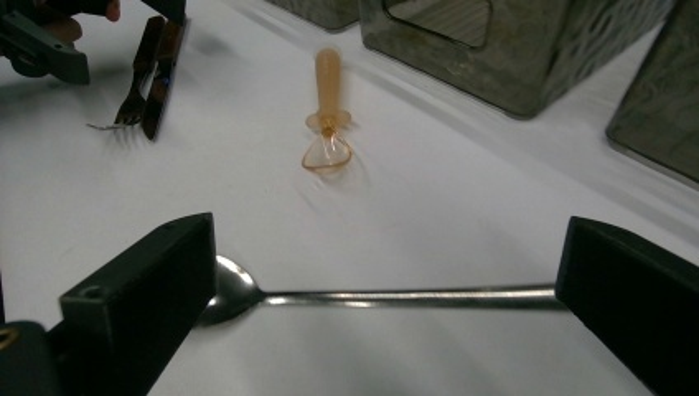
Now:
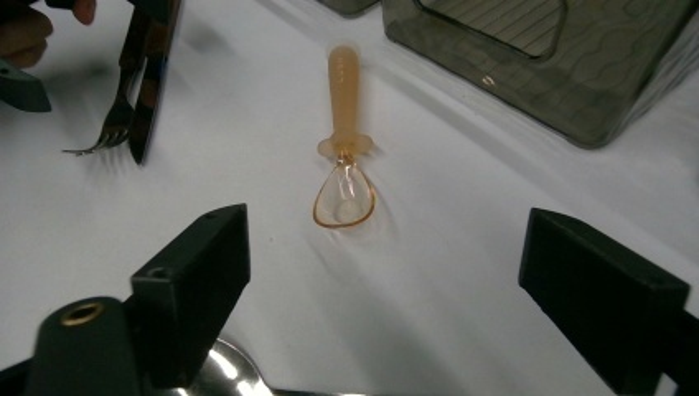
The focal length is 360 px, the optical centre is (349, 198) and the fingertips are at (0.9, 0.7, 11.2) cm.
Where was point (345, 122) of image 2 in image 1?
[328, 101]
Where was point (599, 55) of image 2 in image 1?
[518, 45]
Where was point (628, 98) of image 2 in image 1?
[542, 78]
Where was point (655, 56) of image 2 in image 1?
[553, 43]
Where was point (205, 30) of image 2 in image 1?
[211, 39]
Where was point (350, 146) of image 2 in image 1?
[332, 119]
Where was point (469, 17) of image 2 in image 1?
[427, 24]
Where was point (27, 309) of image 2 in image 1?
[48, 250]
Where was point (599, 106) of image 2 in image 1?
[523, 83]
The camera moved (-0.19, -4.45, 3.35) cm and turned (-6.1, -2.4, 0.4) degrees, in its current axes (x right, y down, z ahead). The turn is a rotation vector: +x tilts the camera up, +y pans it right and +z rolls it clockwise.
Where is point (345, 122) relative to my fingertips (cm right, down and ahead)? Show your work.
Match in image 1: (328, 101)
Lens distortion: small
With the camera's turn undone = (328, 101) rotated by (6.1, 2.4, -0.4) degrees = (342, 59)
Disparity in y = 59 - 122 = -63 px
Pixels from centre = 59 - 198 = -139 px
Depth = (focal length × move down - pixels from centre × move ahead) / disparity = (360 × (-4.45) - (-139) × 3.35) / (-63) = (-1602 - (-465.65)) / (-63) = -1136.35 / (-63) = 18.0 cm
Right of the camera = (x - centre x) × depth / focal length = (345 - 349) × 18.0 / 360 = -0.2 cm
Down from the camera = (y - centre y) × depth / focal length = (122 - 198) × 18.0 / 360 = -3.8 cm
From the fingertips = (right, down, depth) - fingertips = (-0.2, -3.8, 18.0) - (0.9, 0.7, 11.2) = (-1.1, -4.5, 6.8) cm
Between the fingers? no
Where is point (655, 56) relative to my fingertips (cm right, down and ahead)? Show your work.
Match in image 1: (553, 43)
Lens distortion: small
With the camera's turn undone = (553, 43) rotated by (6.1, 2.4, -0.4) degrees = (584, -11)
Disparity in x = 584 - 655 = -71 px
Pixels from centre = 584 - 349 = 235 px
Depth = (focal length × move right - pixels from centre × move ahead) / disparity = (360 × (-0.19) - 235 × 3.35) / (-71) = (-68.4 - 787.25) / (-71) = -855.65 / (-71) = 12.1 cm
Right of the camera = (x - centre x) × depth / focal length = (655 - 349) × 12.1 / 360 = 10.3 cm
Down from the camera = (y - centre y) × depth / focal length = (56 - 198) × 12.1 / 360 = -4.8 cm
From the fingertips = (right, down, depth) - fingertips = (10.3, -4.8, 12.1) - (0.9, 0.7, 11.2) = (9.4, -5.5, 0.9) cm
Between the fingers? no
